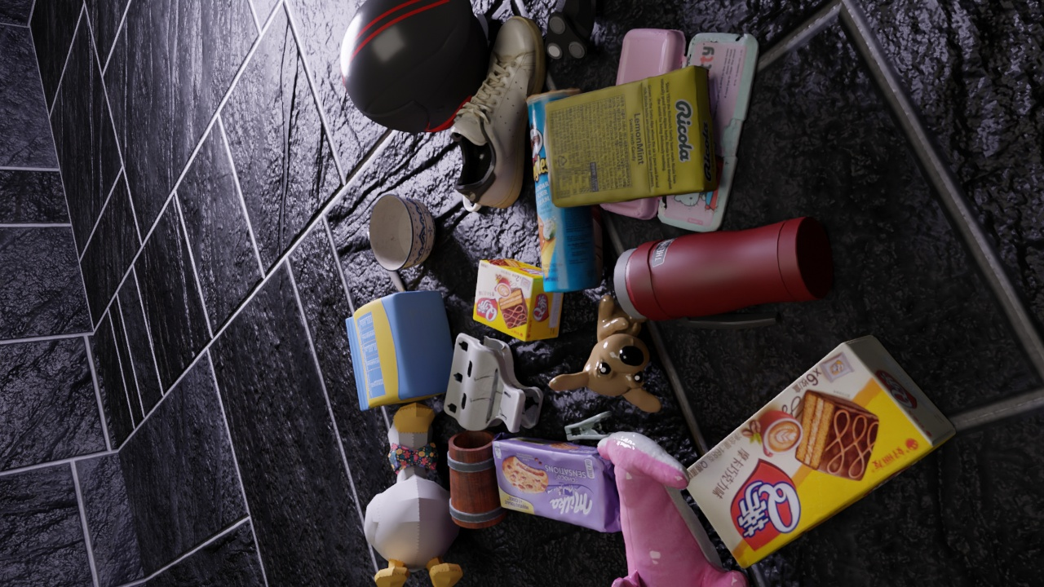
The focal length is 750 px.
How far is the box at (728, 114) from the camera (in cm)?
78.8
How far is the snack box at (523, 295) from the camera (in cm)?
96.2
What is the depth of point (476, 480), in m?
1.002
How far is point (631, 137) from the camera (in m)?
0.754
